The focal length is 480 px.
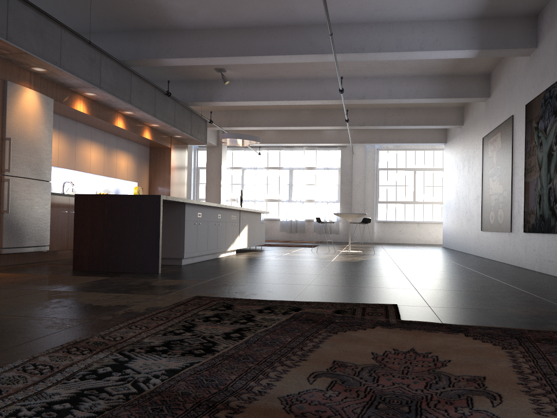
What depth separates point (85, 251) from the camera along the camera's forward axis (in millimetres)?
6022

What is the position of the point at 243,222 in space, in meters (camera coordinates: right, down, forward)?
(-1.19, 0.06, 10.35)

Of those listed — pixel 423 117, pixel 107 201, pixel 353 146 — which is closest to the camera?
pixel 107 201

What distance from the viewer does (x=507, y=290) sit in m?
4.91

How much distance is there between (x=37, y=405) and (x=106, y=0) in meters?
7.24

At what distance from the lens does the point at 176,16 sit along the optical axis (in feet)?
25.6

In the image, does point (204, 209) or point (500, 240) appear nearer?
point (204, 209)

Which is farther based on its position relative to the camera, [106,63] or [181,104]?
[181,104]

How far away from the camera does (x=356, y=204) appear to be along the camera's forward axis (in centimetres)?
1907

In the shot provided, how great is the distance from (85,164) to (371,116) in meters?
7.81

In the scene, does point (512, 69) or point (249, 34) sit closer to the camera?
point (249, 34)

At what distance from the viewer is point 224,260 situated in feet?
26.6

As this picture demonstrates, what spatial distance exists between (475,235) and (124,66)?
8.49 metres

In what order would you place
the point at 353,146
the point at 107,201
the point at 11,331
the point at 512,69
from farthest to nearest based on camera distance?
the point at 353,146, the point at 512,69, the point at 107,201, the point at 11,331

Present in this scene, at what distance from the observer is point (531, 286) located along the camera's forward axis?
5388mm

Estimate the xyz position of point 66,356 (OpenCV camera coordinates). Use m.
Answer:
(-1.02, 0.60, 2.12)

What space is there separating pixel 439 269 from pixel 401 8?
4020 mm

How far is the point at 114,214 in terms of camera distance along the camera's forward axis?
235 inches

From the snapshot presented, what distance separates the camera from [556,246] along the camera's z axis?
6.61 metres

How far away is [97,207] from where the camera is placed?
601cm

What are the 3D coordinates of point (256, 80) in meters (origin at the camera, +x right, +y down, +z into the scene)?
(-0.99, -3.20, 11.13)

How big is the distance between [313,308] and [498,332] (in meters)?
1.28

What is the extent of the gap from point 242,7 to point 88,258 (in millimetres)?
4383
